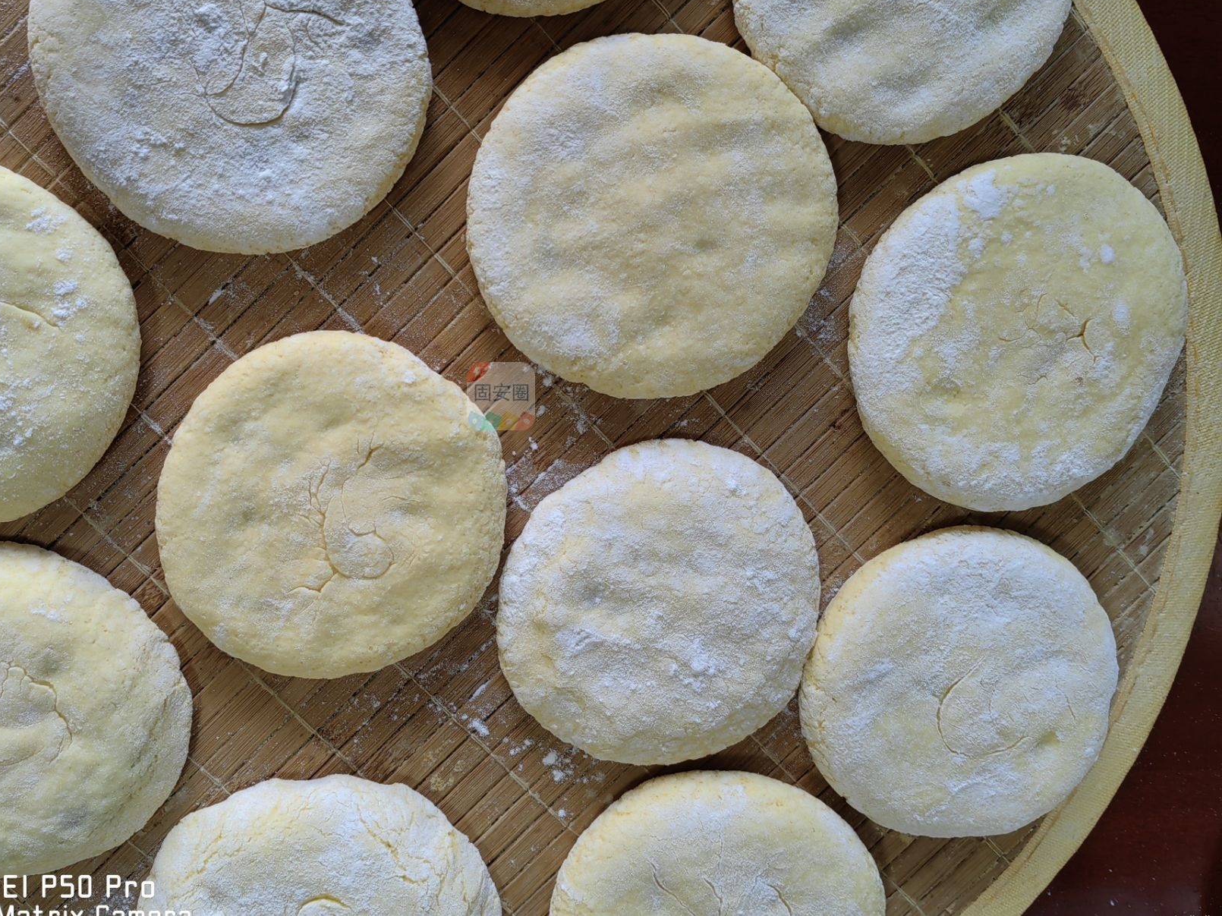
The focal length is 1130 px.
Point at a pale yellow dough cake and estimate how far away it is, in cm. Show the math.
Location: (651, 212)
Edges: (491, 312), (808, 116)
Size in pixels = sqrt((808 - 491)**2 + (312 - 116)**2) = 373 px
Physical size ~ 9.0 cm
Distance from the camera = focal length * physical size / size in pixels = 1130 * 9.0 / 373 = 27.3 cm
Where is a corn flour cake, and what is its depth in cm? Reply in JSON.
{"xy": [0, 709], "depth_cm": 27.1}
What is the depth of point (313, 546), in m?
0.275
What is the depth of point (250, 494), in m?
0.274
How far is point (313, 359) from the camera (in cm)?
27.4
